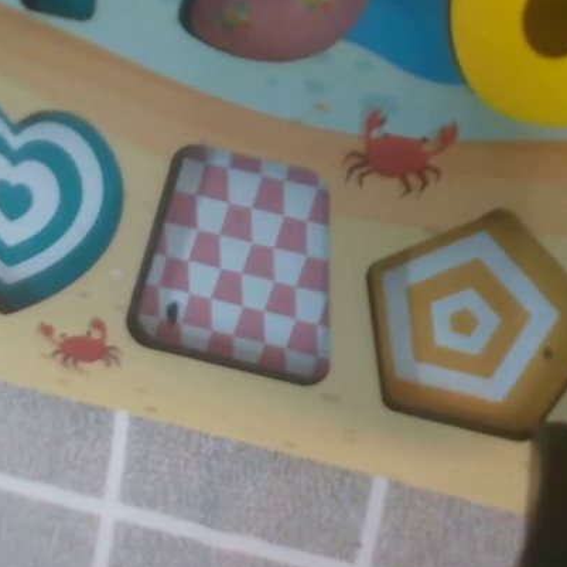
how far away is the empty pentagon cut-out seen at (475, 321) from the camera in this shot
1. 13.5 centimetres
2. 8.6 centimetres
1
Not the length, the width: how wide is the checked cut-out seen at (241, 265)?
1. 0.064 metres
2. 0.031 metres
2
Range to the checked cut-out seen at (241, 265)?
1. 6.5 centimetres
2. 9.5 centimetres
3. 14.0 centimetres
3
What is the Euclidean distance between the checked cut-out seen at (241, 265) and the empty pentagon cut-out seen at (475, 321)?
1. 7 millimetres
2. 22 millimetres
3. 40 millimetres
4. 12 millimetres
3
